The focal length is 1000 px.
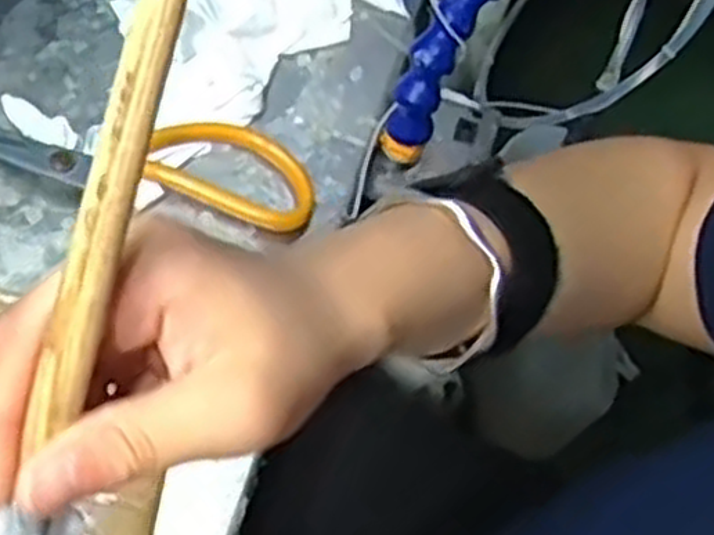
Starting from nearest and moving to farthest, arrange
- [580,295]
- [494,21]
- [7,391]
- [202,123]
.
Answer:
[7,391] → [580,295] → [202,123] → [494,21]

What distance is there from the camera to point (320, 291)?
10.67 inches

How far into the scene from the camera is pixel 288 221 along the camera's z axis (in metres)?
0.512

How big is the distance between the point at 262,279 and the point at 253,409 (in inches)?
1.39

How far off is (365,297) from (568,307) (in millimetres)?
104

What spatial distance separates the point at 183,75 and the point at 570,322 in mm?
268

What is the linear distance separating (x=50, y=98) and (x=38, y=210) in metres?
0.069

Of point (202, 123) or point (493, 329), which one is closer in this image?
point (493, 329)

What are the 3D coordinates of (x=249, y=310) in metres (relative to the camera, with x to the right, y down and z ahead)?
(-0.026, 0.010, 0.243)

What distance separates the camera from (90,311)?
0.711 ft

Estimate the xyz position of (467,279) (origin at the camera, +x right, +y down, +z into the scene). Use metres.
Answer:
(0.034, 0.004, 0.316)

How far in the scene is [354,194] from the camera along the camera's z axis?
1.762 feet

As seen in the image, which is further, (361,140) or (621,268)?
(361,140)

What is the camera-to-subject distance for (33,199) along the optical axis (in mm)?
501

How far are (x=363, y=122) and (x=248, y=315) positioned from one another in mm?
321

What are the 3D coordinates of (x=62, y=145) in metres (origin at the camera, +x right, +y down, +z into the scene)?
(-0.150, -0.062, 0.498)

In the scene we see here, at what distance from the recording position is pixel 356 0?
1.898 ft

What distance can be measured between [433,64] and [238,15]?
121mm

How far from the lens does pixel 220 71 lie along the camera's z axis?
534mm

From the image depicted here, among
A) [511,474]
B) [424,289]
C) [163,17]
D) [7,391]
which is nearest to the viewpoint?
[163,17]

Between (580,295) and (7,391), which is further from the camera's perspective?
(580,295)

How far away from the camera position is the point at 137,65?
19.8 cm

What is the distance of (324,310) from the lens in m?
0.268
